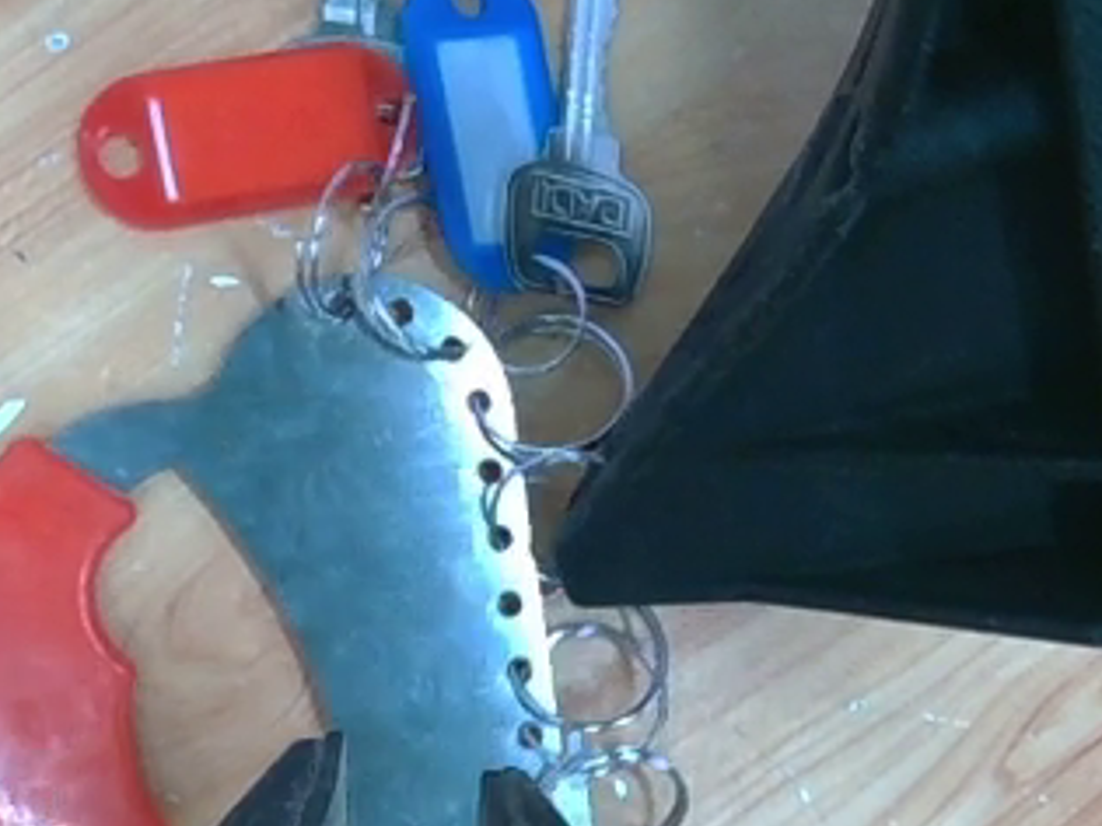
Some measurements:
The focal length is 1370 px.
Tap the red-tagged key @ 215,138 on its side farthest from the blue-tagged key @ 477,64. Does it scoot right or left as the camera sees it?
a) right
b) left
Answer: a
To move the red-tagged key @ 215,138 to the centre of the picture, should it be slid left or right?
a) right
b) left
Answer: a
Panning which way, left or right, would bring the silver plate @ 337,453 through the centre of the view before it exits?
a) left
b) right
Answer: a
